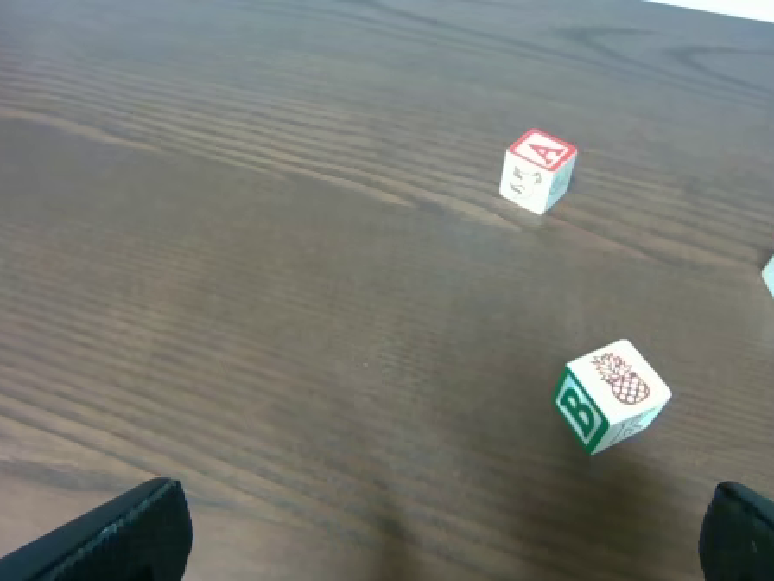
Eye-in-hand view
Along the tool axis, the cube at pixel (612, 396) sits beyond the tool tip by 10.4 centimeters.
The left/right displacement of the cube at pixel (612, 396) relative to the tool tip is 6.4 centimeters right.
